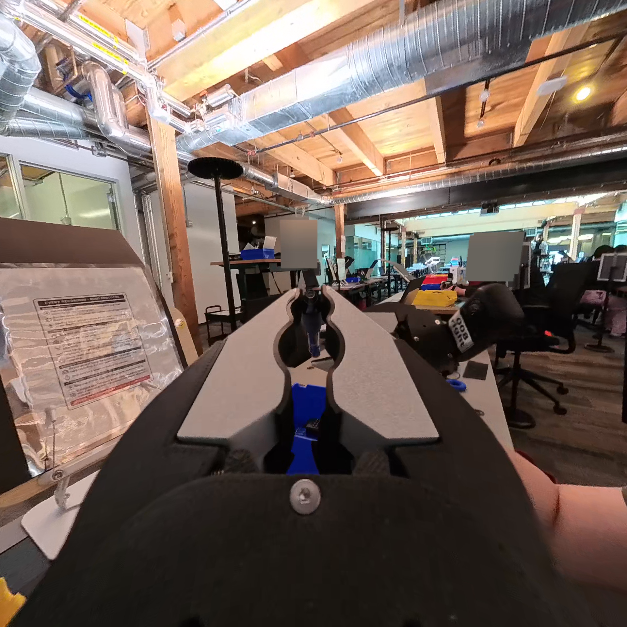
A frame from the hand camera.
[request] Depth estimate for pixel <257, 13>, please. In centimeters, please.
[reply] Approximately 197.8cm.
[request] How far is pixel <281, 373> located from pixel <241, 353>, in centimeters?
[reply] Approximately 1.7cm.
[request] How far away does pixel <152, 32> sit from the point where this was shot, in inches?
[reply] Approximately 98.8in.
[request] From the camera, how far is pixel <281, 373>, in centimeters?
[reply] Approximately 8.2cm.
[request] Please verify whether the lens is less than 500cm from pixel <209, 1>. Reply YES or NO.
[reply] YES.
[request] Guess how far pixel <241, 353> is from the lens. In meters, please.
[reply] Approximately 0.090m.
